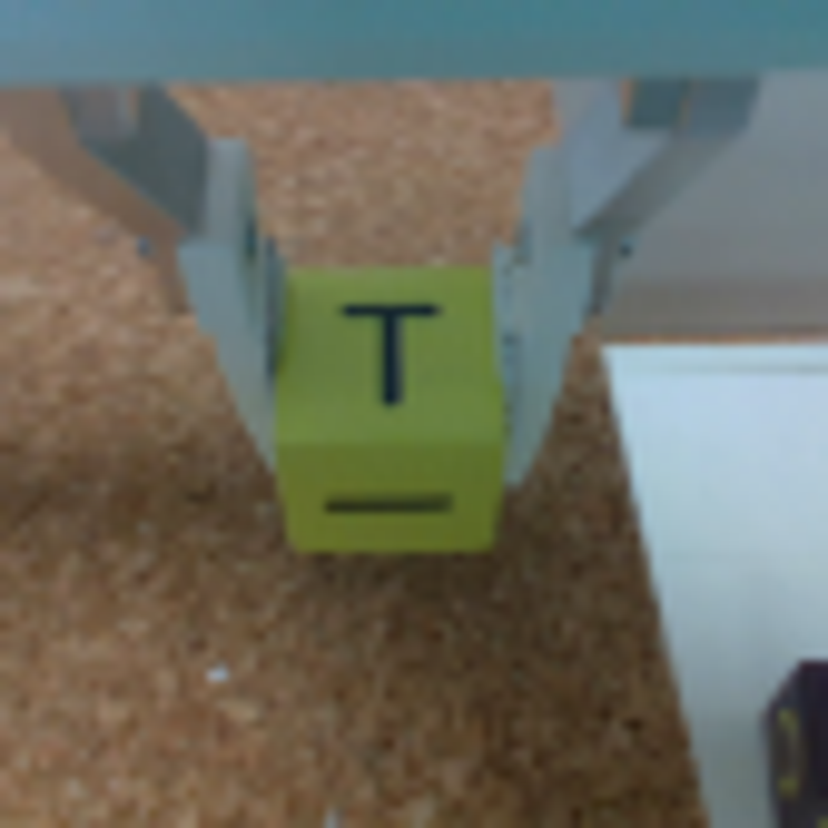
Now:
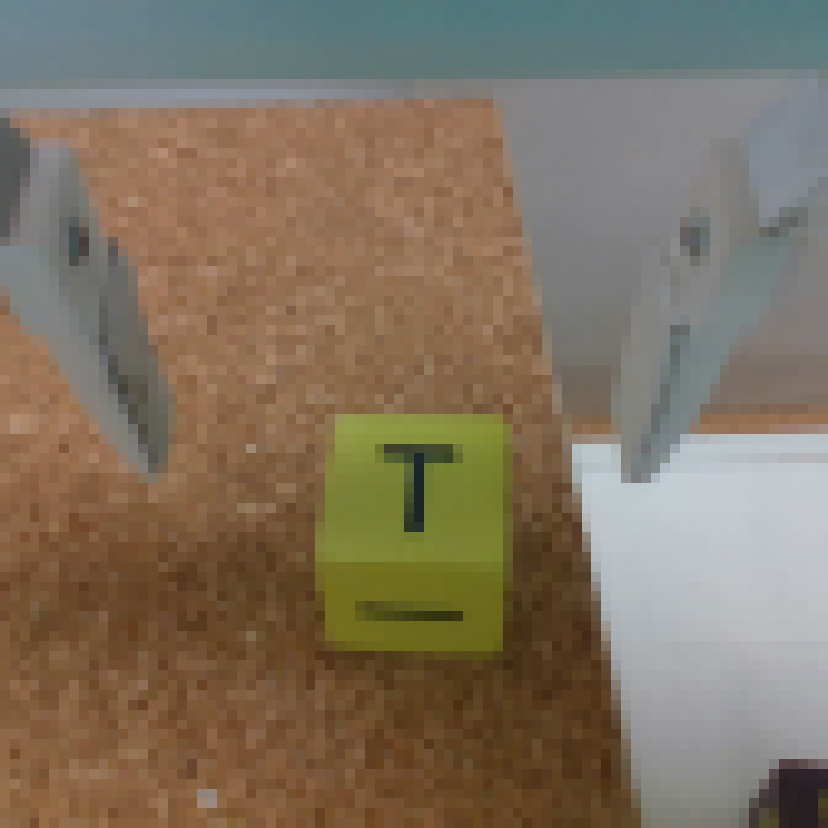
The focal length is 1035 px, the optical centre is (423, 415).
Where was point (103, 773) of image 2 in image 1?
[104, 646]
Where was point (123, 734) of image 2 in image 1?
[124, 607]
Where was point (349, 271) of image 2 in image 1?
[367, 142]
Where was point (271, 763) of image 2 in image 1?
[283, 639]
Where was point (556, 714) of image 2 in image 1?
[590, 593]
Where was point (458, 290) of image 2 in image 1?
[483, 163]
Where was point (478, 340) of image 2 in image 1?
[505, 213]
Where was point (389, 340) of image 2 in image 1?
[409, 213]
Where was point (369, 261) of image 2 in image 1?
[388, 133]
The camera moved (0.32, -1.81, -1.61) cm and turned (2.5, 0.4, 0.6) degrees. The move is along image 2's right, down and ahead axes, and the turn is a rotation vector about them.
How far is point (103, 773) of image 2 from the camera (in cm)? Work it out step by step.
In image 1: (104, 646)
Lens distortion: small
With the camera's turn undone = (104, 646) rotated by (-2.5, -0.4, -0.6) degrees = (95, 698)
Shift in y = 698 - 773 = -75 px
Pixels from centre = 698 - 415 = 283 px
Depth = (focal length * move down - pixels from centre * move ahead) / shift = (1035 * (-1.81) - 283 * (-1.61)) / (-75) = (-1873.35 - (-455.63)) / (-75) = -1417.72 / (-75) = 18.9 cm
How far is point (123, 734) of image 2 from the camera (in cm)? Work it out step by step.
In image 1: (124, 607)
Lens distortion: small
With the camera's turn undone = (124, 607) rotated by (-2.5, -0.4, -0.6) degrees = (116, 658)
Shift in y = 658 - 734 = -76 px
Pixels from centre = 658 - 415 = 243 px
Depth = (focal length * move down - pixels from centre * move ahead) / shift = (1035 * (-1.81) - 243 * (-1.61)) / (-76) = (-1873.35 - (-391.23)) / (-76) = -1482.12 / (-76) = 19.5 cm
